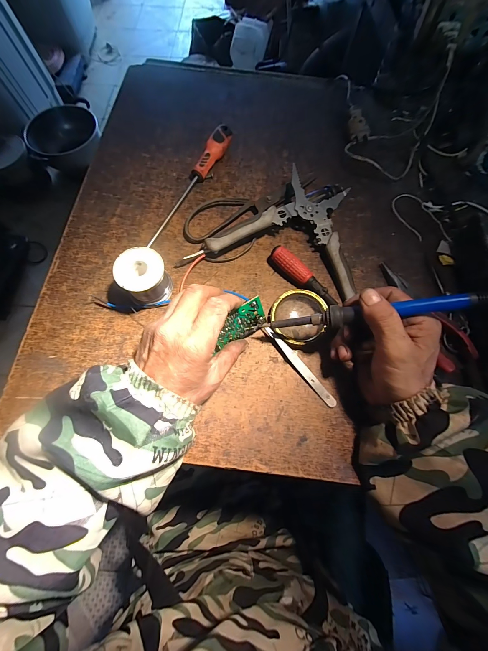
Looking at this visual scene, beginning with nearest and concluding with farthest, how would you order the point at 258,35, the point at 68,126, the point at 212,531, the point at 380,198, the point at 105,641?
the point at 105,641 < the point at 380,198 < the point at 212,531 < the point at 68,126 < the point at 258,35

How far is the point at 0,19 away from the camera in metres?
1.243

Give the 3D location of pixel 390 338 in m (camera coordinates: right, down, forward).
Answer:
(0.123, 0.011, 0.227)

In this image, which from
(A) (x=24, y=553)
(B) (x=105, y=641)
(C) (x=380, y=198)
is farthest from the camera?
(C) (x=380, y=198)

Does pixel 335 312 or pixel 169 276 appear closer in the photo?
pixel 335 312

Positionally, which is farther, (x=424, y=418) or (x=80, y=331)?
(x=80, y=331)

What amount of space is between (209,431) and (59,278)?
0.856 ft

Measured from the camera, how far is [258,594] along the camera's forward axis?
36.8cm

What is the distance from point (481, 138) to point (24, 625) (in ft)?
2.484

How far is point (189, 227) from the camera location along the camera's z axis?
364 mm

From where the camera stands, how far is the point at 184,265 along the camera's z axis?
0.342 meters

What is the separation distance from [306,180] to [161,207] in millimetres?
211

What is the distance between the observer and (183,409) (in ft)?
0.789

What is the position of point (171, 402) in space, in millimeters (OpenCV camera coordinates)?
(-63, 67, 234)

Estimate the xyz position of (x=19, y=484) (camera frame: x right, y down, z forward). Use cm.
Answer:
(-18.6, 13.2, 22.3)

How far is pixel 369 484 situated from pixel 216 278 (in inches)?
11.08

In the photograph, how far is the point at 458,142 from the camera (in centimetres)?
42.1

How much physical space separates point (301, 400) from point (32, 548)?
25.7cm

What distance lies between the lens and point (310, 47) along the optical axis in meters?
1.572

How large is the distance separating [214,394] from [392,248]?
30.9cm

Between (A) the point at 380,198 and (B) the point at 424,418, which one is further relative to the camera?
(A) the point at 380,198

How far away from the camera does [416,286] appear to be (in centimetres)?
34.7

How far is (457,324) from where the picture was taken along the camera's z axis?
334mm
